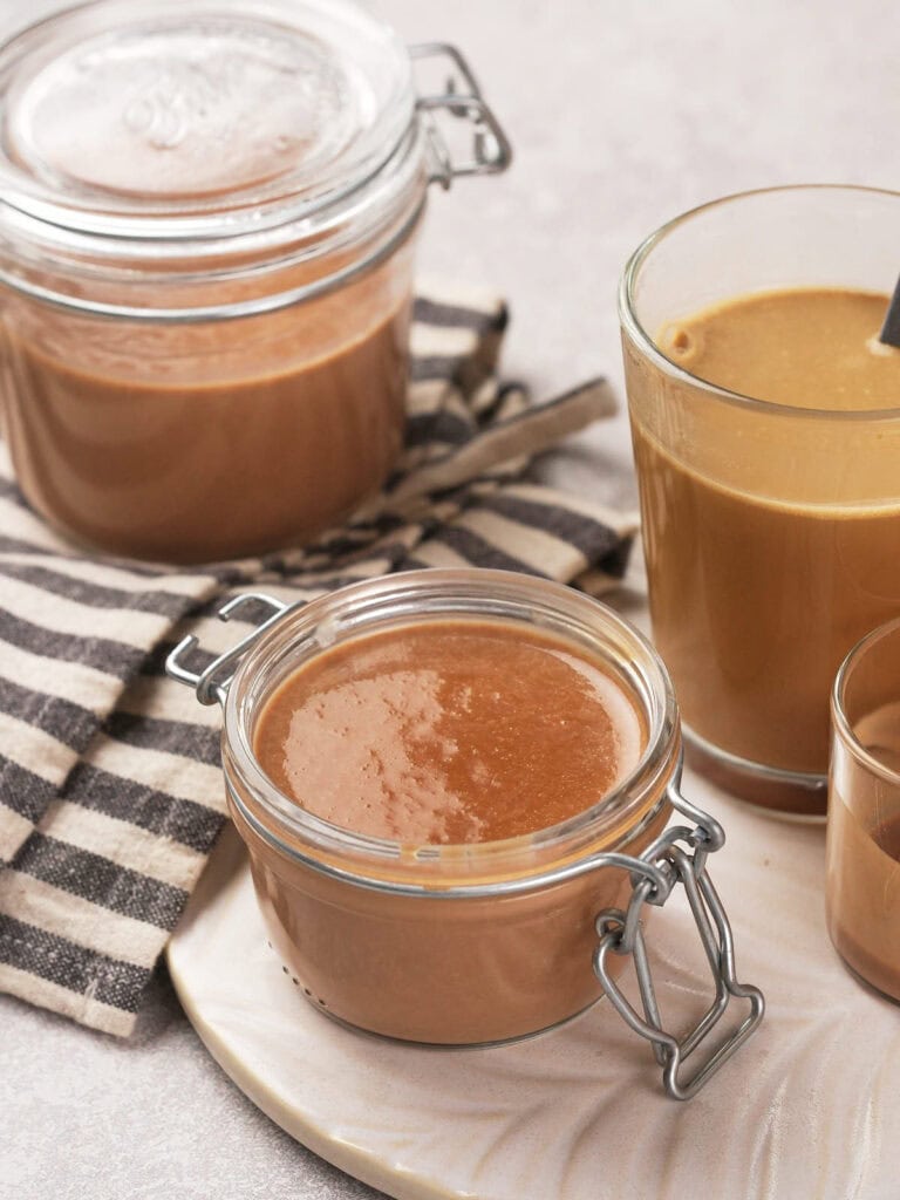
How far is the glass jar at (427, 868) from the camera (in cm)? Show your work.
Opposite edges: (167, 660), (755, 1028)
True size ~ 13.0 cm
Apparent size = sqrt((755 - 167)**2 + (1028 - 660)**2) = 694 px
Focal length ~ 2790 px
Depth = focal length * true size / apparent size = 2790 * 13.0 / 694 = 52.3 cm
